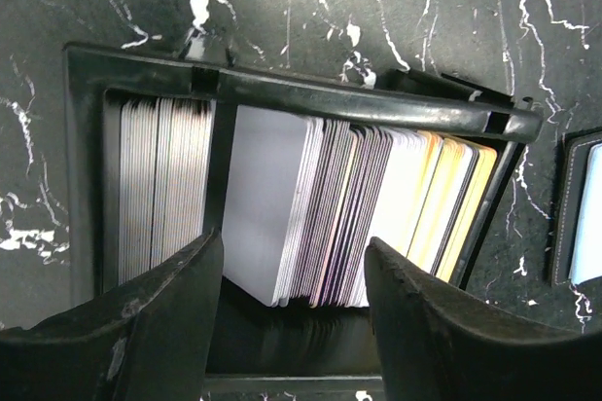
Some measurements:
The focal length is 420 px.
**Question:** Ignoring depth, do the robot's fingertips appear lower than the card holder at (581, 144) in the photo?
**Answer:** yes

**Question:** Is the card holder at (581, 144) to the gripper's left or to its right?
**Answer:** right

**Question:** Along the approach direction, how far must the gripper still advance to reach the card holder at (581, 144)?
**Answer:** 82 mm

